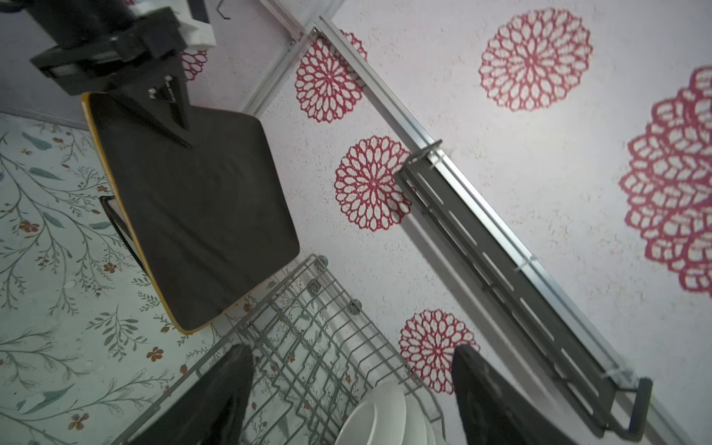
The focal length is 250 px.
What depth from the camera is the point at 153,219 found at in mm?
219

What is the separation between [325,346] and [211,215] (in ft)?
1.26

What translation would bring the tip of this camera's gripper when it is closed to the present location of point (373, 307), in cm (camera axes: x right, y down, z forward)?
(5.0, 15.6, 50.6)

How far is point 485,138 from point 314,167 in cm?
39.7

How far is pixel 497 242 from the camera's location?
463 millimetres

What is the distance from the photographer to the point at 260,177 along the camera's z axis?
34.3 cm

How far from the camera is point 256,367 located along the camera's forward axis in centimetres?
40.0

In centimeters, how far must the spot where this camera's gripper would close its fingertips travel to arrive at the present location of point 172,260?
20.8

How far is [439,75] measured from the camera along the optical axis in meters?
0.52

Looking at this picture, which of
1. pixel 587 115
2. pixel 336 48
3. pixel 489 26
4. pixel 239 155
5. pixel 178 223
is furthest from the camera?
pixel 336 48

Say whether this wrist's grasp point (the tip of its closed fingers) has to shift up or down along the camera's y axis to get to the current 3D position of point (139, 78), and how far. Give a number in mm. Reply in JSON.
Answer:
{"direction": "up", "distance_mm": 155}

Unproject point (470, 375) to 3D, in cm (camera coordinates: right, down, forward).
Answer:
(3.8, 4.9, 8.1)

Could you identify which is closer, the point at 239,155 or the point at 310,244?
the point at 239,155

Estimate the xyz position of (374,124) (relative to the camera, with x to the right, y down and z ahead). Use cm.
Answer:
(4.9, -19.9, 58.3)

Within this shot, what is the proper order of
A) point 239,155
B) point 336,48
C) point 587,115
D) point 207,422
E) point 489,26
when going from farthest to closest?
1. point 336,48
2. point 489,26
3. point 587,115
4. point 239,155
5. point 207,422

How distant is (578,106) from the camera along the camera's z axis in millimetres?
430

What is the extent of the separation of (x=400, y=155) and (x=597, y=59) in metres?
0.36

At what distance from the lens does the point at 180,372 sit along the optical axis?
1.066ft

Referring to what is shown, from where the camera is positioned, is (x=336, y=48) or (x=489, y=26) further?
(x=336, y=48)

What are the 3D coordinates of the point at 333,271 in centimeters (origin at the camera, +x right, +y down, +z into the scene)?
(-5.2, 13.3, 63.9)

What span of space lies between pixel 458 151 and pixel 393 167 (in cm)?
13.9

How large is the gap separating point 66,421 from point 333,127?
0.59 meters

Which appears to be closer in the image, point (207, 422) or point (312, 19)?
point (207, 422)

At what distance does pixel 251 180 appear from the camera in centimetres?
32.8

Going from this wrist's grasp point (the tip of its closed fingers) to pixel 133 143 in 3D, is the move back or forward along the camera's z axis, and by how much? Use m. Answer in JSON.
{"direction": "forward", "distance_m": 0.122}

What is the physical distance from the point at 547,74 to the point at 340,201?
0.47 metres

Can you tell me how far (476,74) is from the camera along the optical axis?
0.49 m
